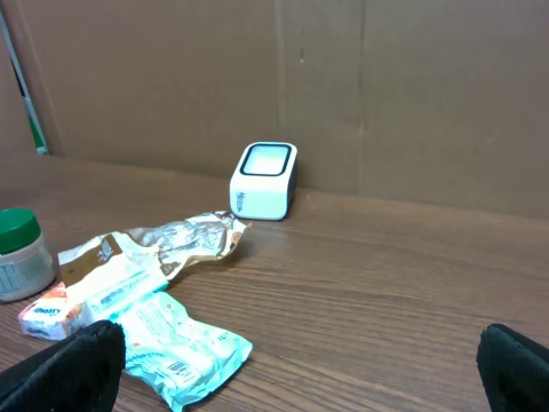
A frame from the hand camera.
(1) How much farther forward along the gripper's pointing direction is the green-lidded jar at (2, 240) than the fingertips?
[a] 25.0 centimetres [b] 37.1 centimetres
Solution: a
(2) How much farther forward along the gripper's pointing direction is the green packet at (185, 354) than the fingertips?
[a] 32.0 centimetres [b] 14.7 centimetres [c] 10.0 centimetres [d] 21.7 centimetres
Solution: b
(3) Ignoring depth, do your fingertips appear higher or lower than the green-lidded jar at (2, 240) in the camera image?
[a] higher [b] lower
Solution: b
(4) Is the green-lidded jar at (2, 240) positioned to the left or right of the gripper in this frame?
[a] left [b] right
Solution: a
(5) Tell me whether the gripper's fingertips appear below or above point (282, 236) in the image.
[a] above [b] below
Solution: b
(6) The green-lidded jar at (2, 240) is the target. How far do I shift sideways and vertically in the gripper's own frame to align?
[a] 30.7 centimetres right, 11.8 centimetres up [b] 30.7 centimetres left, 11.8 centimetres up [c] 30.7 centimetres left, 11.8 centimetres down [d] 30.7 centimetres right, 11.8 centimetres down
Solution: c
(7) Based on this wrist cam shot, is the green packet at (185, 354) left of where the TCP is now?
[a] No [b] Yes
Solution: b
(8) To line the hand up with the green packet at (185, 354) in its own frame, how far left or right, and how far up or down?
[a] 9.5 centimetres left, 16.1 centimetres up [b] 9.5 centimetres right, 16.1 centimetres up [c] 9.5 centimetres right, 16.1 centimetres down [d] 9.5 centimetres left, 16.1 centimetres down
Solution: d
